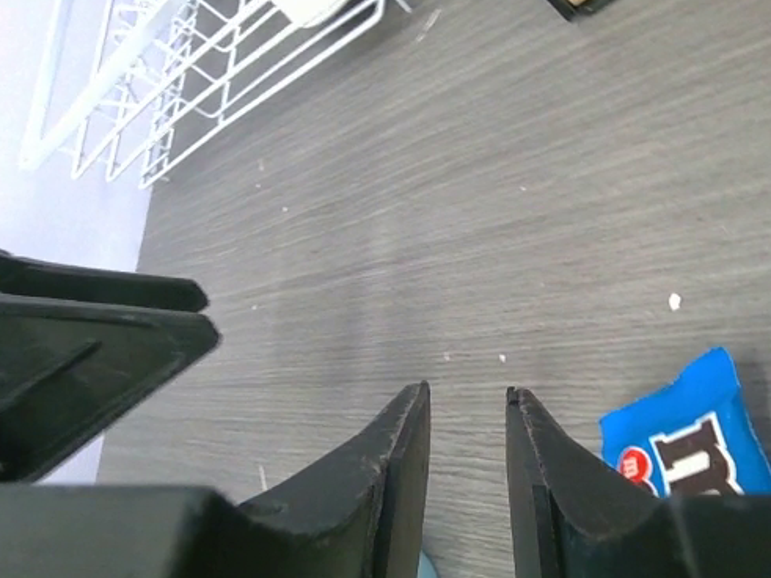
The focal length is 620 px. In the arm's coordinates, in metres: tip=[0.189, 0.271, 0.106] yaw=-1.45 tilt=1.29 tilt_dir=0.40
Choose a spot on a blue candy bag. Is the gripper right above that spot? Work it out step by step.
Blue candy bag: pixel (683, 440)
Where the gripper would land: (631, 439)
Offset right in the image ≈ 0.020 m
Offset up in the image ≈ -0.002 m
Image right, in the arm's axes = (cos(yaw), sin(yaw)) = (cos(-1.45), sin(-1.45)) = (0.121, -0.993)
Image up, in the arm's axes = (-sin(yaw), cos(yaw)) = (0.993, 0.121)
Move = offset right · image right + offset up · image up = 0.020 · (0.121, -0.993) + (-0.002) · (0.993, 0.121) = (0.000, -0.020) m
Goal = tip + move = (0.189, 0.271) + (0.000, -0.020) = (0.189, 0.251) m
Length of the move = √(0.000² + (-0.020)²) = 0.02000 m
Lined up (within 0.02 m)? 0.02000 ≥ 0.02, so no
